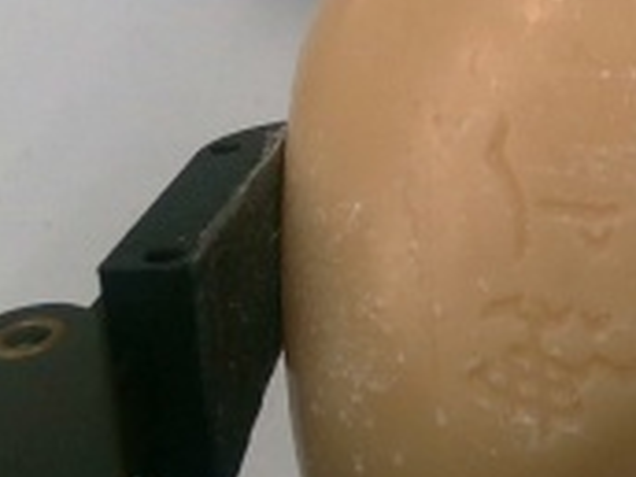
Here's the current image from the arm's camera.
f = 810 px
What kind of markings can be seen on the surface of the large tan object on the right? It has shallow, worn engraved or embossed lines, along with small whitish flecks.
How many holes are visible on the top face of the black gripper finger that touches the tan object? Two holes
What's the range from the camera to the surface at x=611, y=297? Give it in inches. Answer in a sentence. It's about 2.9 inches away.
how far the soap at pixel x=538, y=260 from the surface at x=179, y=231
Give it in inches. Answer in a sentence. That's roughly 1.4 inches.
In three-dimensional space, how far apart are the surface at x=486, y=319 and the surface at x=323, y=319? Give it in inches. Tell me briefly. Close to 0.7 inches.
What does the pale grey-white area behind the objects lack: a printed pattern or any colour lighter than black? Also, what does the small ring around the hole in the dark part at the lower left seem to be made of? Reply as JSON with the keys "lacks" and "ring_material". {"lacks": "a printed pattern", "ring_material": "metal"}
